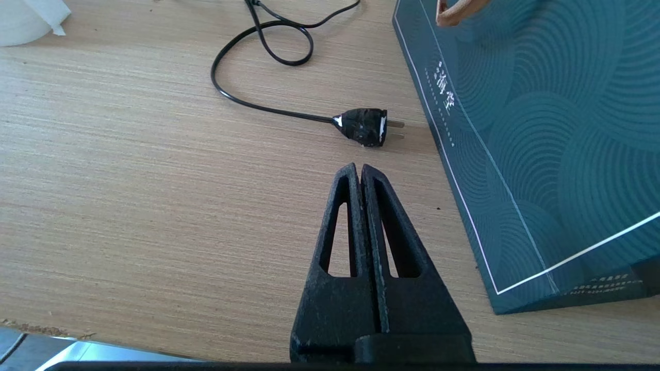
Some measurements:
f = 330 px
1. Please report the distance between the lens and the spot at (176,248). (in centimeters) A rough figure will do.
22 centimeters
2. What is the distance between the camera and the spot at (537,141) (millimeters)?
161 millimeters
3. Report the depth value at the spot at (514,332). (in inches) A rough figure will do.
8 inches
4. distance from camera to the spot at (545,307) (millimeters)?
200 millimeters
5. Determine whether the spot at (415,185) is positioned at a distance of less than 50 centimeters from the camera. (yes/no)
yes
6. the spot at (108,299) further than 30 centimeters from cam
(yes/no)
no
